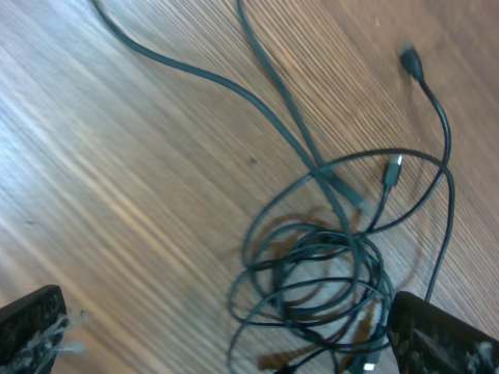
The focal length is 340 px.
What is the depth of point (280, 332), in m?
0.276
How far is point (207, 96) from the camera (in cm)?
22.4
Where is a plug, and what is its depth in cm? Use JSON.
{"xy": [410, 57], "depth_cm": 22.8}
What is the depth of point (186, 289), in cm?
25.9
